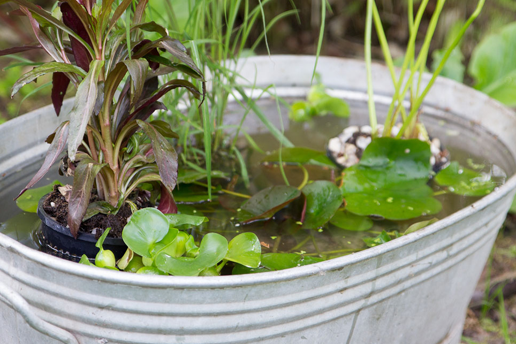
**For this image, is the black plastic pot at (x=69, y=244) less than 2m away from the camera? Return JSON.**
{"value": true}

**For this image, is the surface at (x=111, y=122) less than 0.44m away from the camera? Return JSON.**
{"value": false}

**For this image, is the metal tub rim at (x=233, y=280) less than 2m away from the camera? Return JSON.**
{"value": true}

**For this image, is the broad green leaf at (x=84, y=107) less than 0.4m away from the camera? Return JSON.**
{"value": false}

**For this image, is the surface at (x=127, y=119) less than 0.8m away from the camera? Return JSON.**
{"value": false}

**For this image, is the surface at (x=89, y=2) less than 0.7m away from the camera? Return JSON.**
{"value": false}

